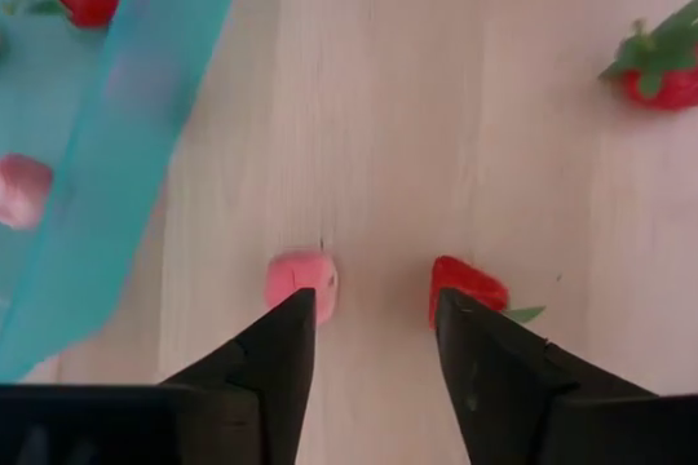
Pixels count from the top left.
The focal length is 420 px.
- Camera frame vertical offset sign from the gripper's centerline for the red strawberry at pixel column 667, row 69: Up.
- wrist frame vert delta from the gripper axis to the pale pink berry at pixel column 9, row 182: Up by 1.7cm.
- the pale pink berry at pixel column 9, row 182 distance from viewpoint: 17.5cm.
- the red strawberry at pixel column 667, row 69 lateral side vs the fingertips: Right.
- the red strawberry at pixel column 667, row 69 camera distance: 15.5cm.
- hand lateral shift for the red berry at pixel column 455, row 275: Right by 3.6cm.
